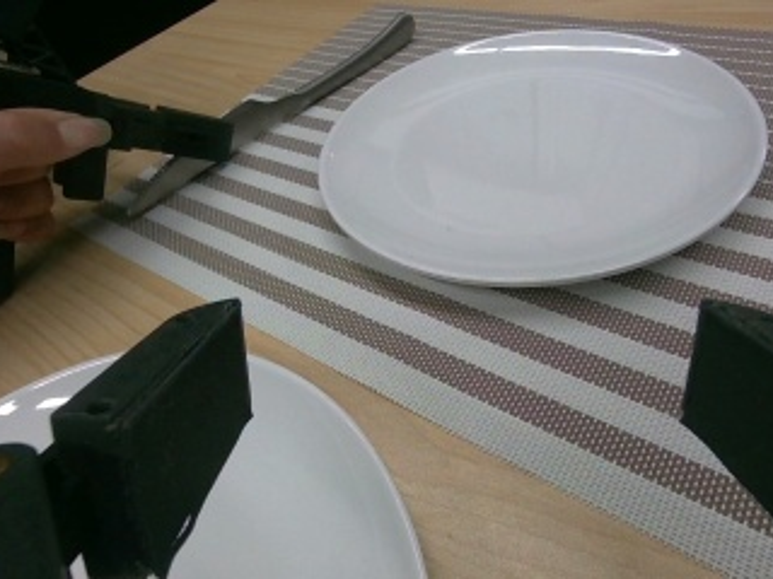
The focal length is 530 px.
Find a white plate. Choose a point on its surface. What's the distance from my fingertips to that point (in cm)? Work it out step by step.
Where the fingertips would meet: pixel (462, 319), depth ≈ 11.2 cm
White plate: pixel (549, 153), depth ≈ 25.6 cm
Ahead = object depth - fingertip depth = 25.6 - 11.2 = 14.4 cm
Right of the fingertips ≈ 5.4 cm
Down from the fingertips ≈ -7.3 cm
Total distance = √(ahead² + right² + down²) = √(14.4² + 5.4² + (-7.3)²) = 17.0 cm
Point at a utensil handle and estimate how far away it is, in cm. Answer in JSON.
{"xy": [392, 39], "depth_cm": 36.6}
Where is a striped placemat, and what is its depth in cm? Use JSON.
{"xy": [542, 370], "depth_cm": 18.2}
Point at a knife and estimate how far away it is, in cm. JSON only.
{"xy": [257, 114], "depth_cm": 32.1}
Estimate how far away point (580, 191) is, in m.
0.233
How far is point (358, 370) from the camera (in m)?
0.196
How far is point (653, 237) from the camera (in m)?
0.197
